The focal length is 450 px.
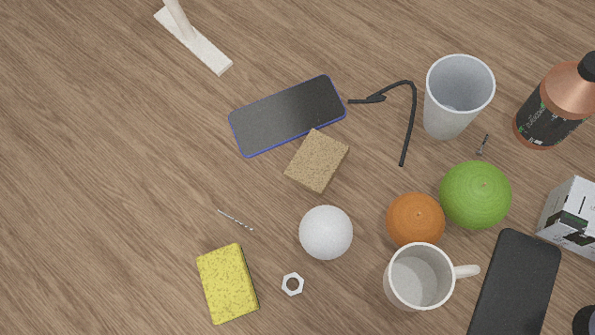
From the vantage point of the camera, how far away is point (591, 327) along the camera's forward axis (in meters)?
0.467

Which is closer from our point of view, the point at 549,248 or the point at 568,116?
the point at 568,116

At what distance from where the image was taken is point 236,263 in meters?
0.557

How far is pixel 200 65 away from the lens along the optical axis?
688 millimetres

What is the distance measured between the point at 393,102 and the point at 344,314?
29.6cm

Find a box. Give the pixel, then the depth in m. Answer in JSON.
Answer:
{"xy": [316, 162], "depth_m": 0.592}

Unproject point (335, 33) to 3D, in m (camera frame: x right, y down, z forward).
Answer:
(0.059, -0.206, 0.678)

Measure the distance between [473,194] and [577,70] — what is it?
16.9 centimetres

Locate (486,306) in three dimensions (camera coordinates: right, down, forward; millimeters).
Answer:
(223, 164, 521)

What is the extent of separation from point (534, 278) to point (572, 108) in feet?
0.669

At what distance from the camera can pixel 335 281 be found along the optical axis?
1.836ft

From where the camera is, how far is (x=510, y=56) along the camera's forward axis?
631mm

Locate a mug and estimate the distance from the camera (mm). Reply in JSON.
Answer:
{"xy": [422, 277], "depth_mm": 544}

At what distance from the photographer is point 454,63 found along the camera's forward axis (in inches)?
21.00

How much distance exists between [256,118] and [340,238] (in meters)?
0.222

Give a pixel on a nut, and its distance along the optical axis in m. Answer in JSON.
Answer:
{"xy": [288, 279], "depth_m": 0.556}

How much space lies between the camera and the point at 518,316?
1.684 feet

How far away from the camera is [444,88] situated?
580 millimetres
